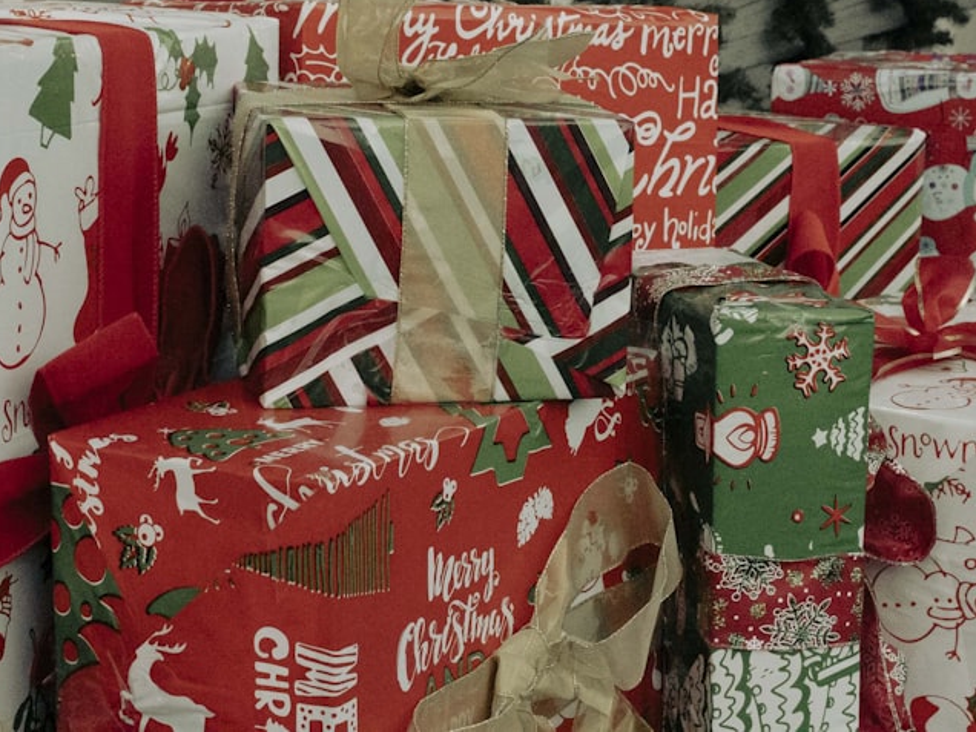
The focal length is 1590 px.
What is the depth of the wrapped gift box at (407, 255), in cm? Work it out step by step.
Endpoints: (230, 255), (631, 255)
True size ≈ 22.9 cm
Size in pixels = 631 - 230 = 401 px
Distance = focal length * true size / size in pixels = 1590 * 22.9 / 401 = 90.8 cm
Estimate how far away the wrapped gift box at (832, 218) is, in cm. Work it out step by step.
Endpoints: (714, 202), (922, 202)
True size ≈ 17.8 cm
Size in pixels = 922 - 714 = 208 px
Distance = focal length * true size / size in pixels = 1590 * 17.8 / 208 = 136.1 cm
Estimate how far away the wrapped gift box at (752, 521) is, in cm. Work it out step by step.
Endpoints: (746, 258), (746, 731)
True size ≈ 28.2 cm
Size in pixels = 731 - 258 = 473 px
Distance = focal length * true size / size in pixels = 1590 * 28.2 / 473 = 94.8 cm
